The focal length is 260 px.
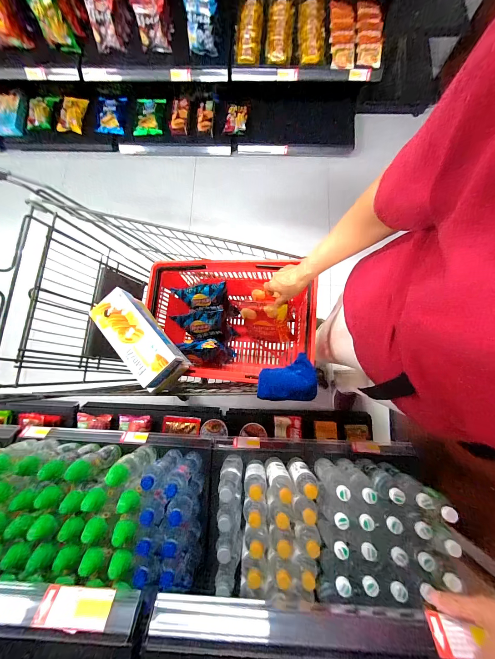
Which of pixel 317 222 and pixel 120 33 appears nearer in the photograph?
pixel 120 33

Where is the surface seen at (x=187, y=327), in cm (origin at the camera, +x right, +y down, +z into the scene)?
(-18.7, -0.8, 81.2)

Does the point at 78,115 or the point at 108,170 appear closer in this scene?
the point at 78,115

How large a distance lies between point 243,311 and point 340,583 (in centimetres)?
72.4

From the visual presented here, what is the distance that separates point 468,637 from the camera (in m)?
0.32

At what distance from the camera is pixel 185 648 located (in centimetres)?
31.8

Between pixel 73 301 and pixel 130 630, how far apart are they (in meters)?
0.65

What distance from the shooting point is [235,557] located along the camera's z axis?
29.00 inches

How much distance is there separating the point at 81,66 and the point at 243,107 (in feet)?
2.41

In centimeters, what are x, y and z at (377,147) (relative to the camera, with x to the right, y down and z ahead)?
(79.3, -111.2, 159.5)

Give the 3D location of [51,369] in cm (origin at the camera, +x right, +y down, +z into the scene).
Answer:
(-47.9, 9.7, 63.9)

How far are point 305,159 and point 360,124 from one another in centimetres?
40.4

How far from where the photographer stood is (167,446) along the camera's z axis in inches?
35.45

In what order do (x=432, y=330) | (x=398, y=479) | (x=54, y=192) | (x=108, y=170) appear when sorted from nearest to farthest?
1. (x=432, y=330)
2. (x=54, y=192)
3. (x=398, y=479)
4. (x=108, y=170)

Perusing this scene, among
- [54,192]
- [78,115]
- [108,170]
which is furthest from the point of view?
[108,170]

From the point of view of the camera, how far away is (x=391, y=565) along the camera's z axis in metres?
0.68

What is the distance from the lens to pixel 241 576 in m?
0.71

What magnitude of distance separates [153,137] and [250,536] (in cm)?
185.7

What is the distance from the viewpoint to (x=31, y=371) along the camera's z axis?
0.60 metres

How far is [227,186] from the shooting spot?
1.54m

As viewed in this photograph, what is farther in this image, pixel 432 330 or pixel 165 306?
pixel 165 306

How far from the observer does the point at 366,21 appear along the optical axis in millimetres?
1128

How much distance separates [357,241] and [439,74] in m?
2.02
